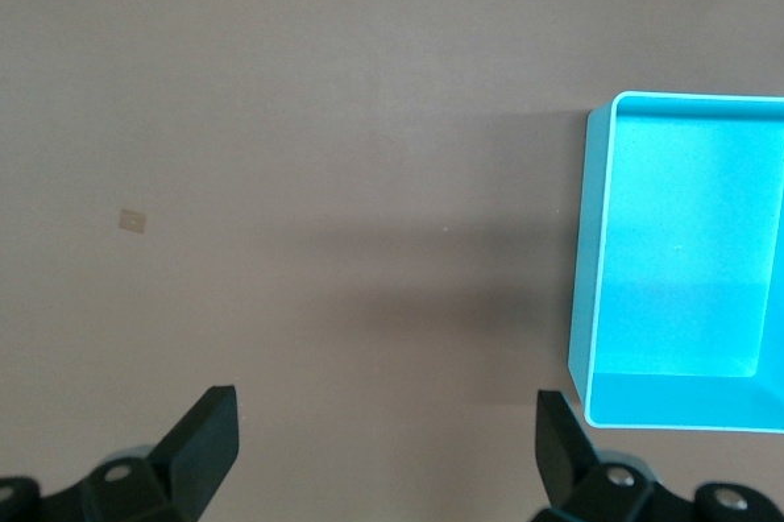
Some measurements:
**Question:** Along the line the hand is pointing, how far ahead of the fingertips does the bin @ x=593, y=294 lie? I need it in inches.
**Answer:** 12.5 inches

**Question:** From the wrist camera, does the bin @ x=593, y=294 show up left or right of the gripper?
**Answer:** right

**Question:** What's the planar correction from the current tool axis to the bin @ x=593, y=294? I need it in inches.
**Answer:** 6.9 inches right, 2.0 inches down

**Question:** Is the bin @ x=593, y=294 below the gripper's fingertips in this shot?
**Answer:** no

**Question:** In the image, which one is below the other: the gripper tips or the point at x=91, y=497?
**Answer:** the point at x=91, y=497

